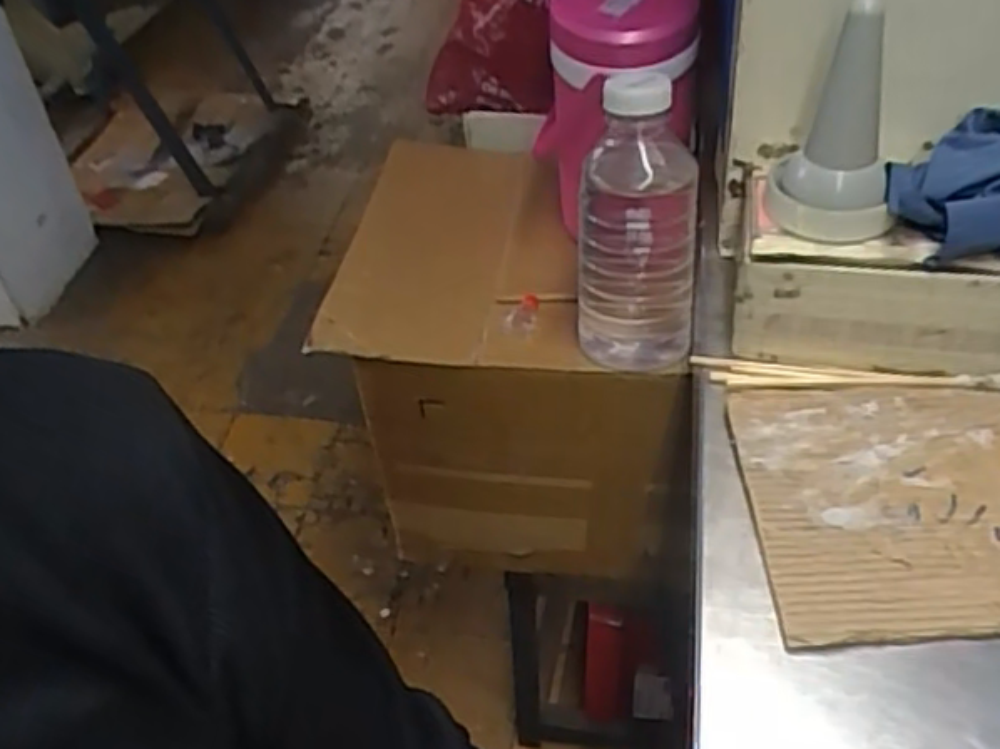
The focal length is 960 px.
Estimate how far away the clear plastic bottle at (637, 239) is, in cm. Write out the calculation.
Endpoints: (641, 71), (633, 371)
Real size ≈ 22.9 cm
Apparent size = sqrt((641 - 633)^2 + (371 - 71)^2) = 300 px
Depth = focal length * real size / apparent size = 960 * 22.9 / 300 = 73.3 cm
